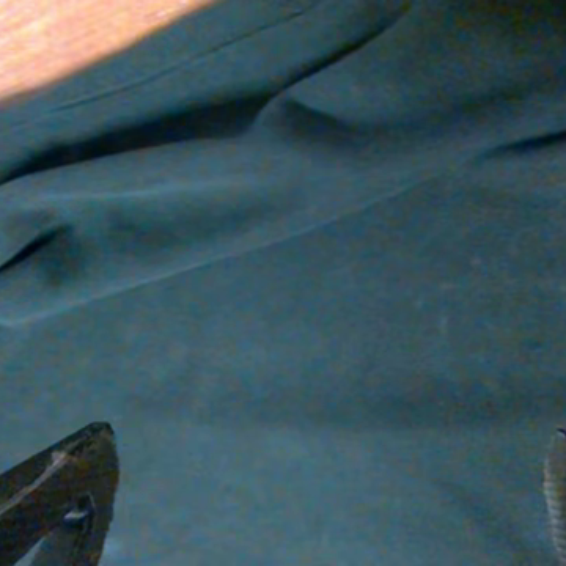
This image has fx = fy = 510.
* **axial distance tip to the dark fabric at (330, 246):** 12.9 cm
